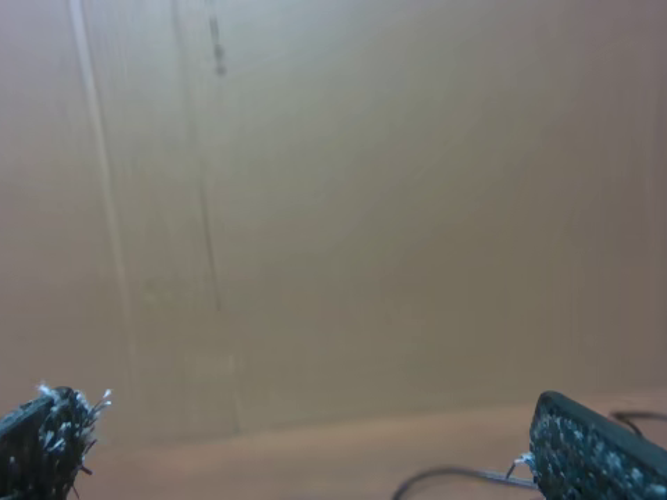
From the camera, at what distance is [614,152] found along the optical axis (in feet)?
1.980

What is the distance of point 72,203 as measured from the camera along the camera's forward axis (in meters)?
0.631

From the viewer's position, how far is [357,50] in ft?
1.966

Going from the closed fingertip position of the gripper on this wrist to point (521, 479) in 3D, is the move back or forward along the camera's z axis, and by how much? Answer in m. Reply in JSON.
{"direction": "forward", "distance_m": 0.382}

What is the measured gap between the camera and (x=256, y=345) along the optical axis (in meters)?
0.645

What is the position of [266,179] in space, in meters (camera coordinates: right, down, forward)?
(-0.094, -0.097, 0.621)

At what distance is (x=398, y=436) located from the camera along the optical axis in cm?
59.3

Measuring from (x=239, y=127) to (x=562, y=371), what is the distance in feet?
1.836

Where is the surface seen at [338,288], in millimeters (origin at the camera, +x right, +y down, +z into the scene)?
(6, 53, 634)

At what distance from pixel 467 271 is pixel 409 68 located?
284mm

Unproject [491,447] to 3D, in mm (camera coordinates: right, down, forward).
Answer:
(187, 235, 541)

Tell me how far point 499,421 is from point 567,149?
14.52 inches

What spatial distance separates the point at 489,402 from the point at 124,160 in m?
0.618

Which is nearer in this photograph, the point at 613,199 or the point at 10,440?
the point at 10,440

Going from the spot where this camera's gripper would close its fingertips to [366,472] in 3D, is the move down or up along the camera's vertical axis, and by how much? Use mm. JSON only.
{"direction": "down", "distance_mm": 224}

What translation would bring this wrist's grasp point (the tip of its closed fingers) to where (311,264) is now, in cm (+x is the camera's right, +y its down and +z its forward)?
(-2.6, -1.4, 53.7)

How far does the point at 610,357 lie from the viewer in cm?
63.3

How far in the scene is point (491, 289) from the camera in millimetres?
628

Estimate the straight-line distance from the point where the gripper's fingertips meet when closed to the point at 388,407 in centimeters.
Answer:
59.2

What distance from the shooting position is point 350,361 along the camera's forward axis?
0.644 meters

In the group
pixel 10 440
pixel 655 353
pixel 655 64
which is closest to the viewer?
pixel 10 440

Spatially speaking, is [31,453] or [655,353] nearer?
[31,453]

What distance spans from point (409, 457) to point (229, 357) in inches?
10.96

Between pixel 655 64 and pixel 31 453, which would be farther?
pixel 655 64

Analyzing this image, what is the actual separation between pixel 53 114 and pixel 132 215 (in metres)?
0.182

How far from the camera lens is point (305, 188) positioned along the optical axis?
2.036 ft

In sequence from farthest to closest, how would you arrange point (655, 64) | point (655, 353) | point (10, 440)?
1. point (655, 353)
2. point (655, 64)
3. point (10, 440)
